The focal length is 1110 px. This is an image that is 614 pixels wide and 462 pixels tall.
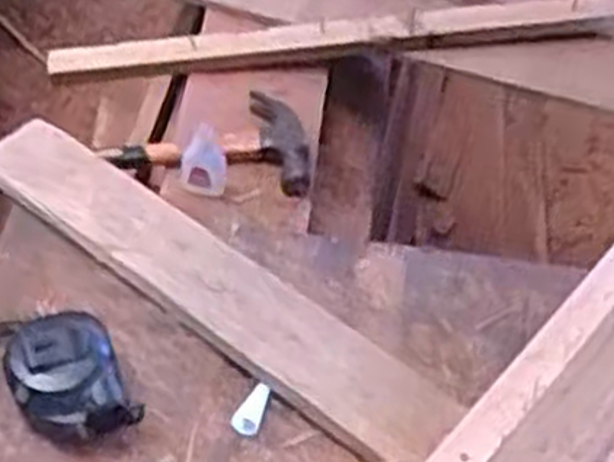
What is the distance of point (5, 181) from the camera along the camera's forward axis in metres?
0.692

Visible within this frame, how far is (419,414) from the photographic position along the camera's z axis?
59.4 cm

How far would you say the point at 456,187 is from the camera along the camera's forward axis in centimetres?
157.2

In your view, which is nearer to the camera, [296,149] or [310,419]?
[310,419]

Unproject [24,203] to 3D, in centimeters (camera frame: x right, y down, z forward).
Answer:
(-17.6, -1.7, 68.9)

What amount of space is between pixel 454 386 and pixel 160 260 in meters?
0.186

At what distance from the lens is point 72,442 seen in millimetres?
582

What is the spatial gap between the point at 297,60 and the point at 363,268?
460 millimetres

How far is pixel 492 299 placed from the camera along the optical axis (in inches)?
26.38

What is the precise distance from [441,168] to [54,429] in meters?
1.056

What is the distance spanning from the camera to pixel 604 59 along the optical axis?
1106 millimetres

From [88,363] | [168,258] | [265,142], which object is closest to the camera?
[88,363]

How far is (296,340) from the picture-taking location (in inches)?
24.49

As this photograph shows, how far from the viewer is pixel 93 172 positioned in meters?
0.696

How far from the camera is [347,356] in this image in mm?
616

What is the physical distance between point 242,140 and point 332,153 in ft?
0.550

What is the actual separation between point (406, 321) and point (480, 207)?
939 millimetres

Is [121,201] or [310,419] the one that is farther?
[121,201]

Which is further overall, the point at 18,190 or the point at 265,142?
the point at 265,142

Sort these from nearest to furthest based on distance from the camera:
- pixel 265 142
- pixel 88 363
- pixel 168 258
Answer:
pixel 88 363, pixel 168 258, pixel 265 142

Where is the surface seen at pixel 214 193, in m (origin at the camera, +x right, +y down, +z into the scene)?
(-0.079, -0.032, 0.947)

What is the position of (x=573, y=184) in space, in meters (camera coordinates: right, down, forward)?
(0.405, -0.070, 1.700)

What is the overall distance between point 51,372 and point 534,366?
10.33 inches
